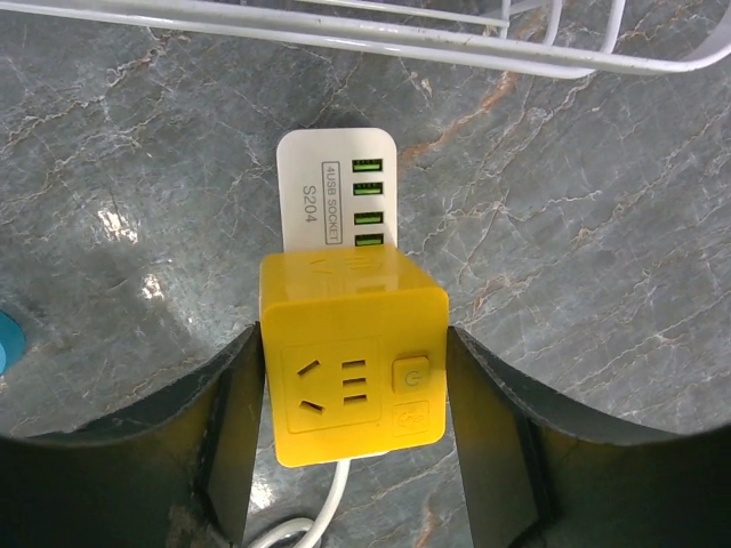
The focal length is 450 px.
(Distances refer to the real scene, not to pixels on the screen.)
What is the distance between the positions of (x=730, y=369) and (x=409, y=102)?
0.911 ft

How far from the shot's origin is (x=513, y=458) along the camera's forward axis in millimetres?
82

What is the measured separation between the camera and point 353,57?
0.196 metres

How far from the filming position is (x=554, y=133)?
223 mm

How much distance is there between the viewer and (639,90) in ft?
0.735

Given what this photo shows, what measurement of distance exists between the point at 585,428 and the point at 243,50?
0.188 m

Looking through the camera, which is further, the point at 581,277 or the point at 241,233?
the point at 581,277

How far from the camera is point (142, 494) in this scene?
2.48 inches

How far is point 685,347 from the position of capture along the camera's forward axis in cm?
28.1

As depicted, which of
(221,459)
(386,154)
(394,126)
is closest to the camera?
(221,459)

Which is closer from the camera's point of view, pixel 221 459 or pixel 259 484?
pixel 221 459

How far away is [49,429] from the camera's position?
223 mm

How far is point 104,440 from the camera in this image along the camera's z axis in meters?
0.063

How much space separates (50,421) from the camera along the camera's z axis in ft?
0.726

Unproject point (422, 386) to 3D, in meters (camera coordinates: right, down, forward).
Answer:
(0.019, 0.037, 0.148)

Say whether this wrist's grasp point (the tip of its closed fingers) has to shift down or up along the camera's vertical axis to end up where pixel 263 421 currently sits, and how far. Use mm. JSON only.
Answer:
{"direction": "down", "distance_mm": 59}

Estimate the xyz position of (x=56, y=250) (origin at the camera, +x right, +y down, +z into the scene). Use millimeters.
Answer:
(-138, -11, 198)

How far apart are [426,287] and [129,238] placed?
141 millimetres

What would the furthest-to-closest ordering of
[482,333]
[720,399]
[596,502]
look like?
[720,399] → [482,333] → [596,502]

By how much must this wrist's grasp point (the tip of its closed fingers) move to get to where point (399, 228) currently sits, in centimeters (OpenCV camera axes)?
(2.0, -4.4, 7.4)

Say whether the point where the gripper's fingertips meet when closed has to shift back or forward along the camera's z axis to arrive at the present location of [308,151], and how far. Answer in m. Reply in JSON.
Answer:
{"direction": "forward", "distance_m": 0.027}

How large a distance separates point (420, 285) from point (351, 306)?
0.92 inches

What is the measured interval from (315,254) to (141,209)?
0.086m

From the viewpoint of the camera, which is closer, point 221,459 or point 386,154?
point 221,459

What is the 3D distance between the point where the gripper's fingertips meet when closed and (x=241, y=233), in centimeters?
9.2

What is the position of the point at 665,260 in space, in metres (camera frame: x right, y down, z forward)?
(0.176, -0.008, 0.258)

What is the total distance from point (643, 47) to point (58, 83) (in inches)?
10.50
